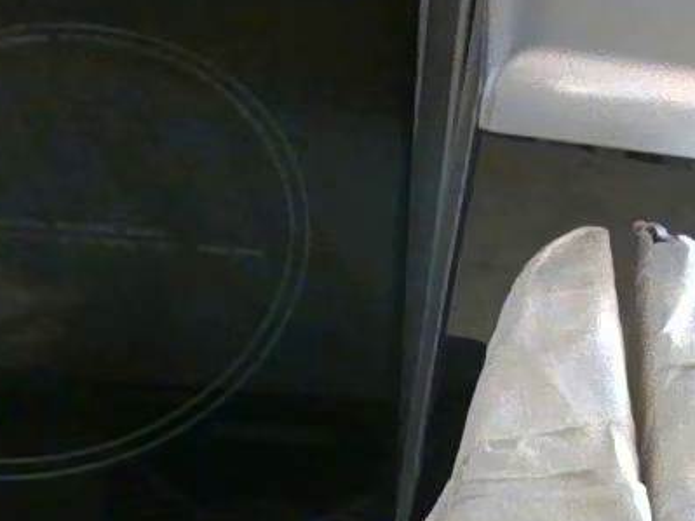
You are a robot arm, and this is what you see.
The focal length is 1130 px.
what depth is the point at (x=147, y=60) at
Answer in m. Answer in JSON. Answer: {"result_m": 0.433}
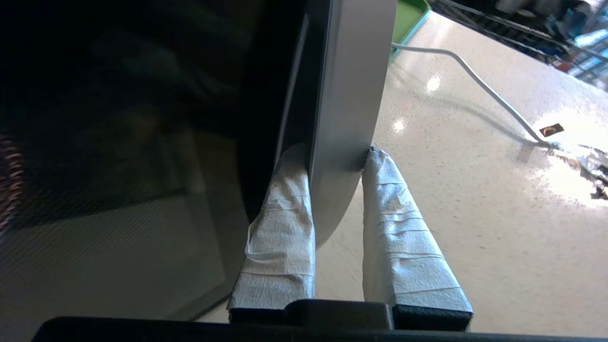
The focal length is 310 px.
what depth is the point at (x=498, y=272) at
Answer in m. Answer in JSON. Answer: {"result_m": 0.336}
